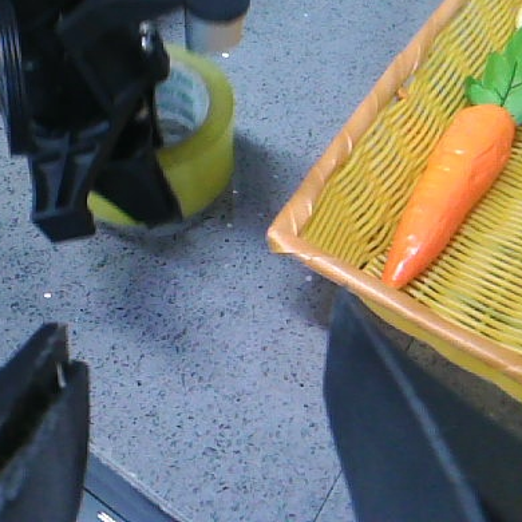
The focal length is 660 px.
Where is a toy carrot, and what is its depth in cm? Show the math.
Pixel: (470, 154)
Endpoints: (439, 142), (497, 175)
Size in pixels = √((497 − 439)² + (175 − 142)²) = 67 px
Real size ≈ 3.6 cm
Depth = focal length × real size / size in pixels = 660 × 3.6 / 67 = 35.5 cm
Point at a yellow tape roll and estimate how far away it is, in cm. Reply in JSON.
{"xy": [194, 99], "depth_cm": 37.1}
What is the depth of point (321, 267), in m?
0.289
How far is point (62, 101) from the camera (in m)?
0.285
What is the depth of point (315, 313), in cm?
35.4
